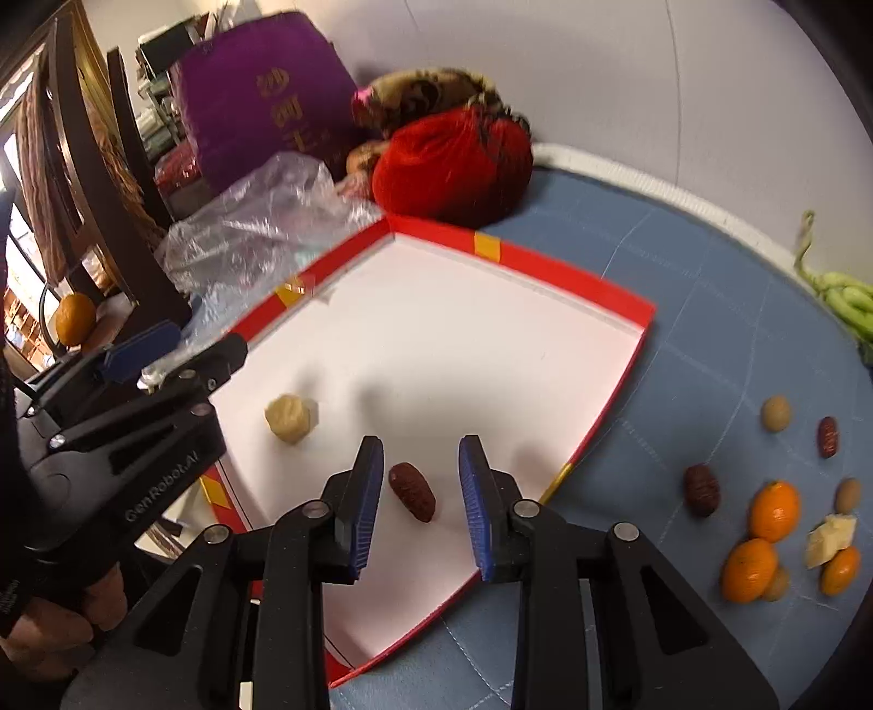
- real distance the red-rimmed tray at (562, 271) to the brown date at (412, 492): 17.0 cm
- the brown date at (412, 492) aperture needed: 1.6 cm
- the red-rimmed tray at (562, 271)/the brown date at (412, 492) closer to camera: The brown date
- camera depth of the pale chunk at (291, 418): 19.5 cm
